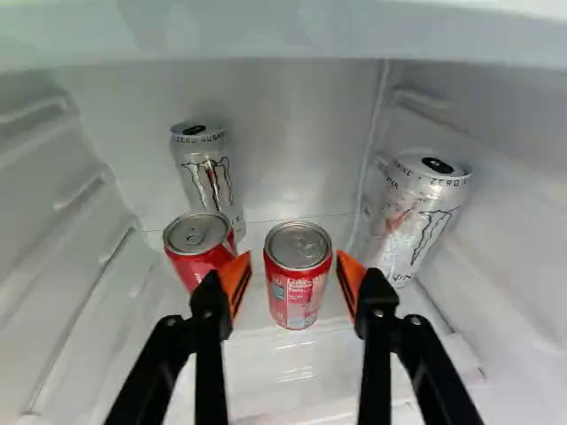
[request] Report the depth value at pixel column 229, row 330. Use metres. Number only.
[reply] 0.133
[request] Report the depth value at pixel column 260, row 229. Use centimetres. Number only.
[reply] 35.8
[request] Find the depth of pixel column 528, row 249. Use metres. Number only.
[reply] 0.144
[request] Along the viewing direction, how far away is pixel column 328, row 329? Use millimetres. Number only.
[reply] 384
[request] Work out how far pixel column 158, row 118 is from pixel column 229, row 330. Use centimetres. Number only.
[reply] 25.2
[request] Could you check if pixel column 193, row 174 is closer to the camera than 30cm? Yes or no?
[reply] yes
